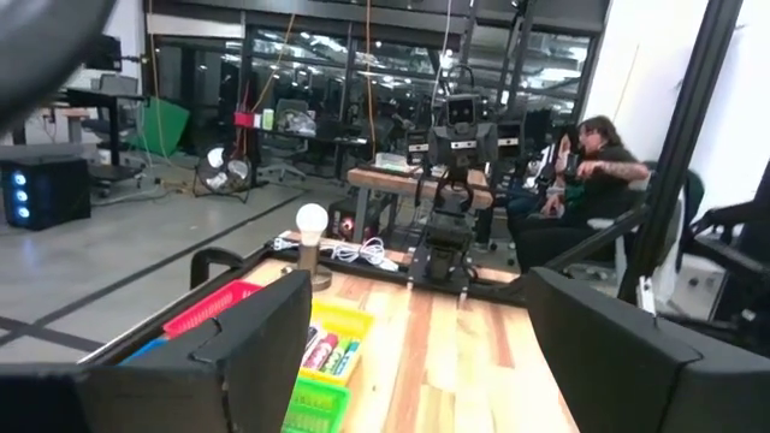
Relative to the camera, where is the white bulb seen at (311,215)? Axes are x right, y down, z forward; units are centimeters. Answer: (-14.0, -0.8, 71.6)
